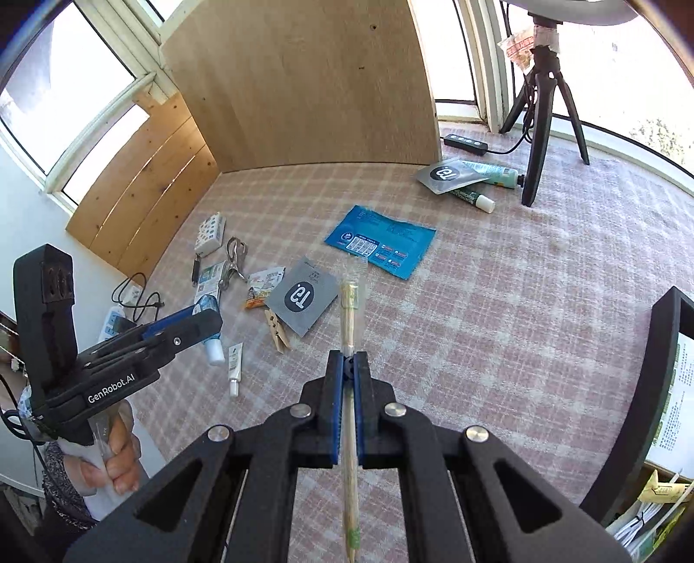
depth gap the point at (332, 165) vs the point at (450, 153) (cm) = 8.2
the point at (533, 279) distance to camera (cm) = 21.2
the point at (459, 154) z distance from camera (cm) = 32.1
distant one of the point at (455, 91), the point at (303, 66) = point at (455, 91)
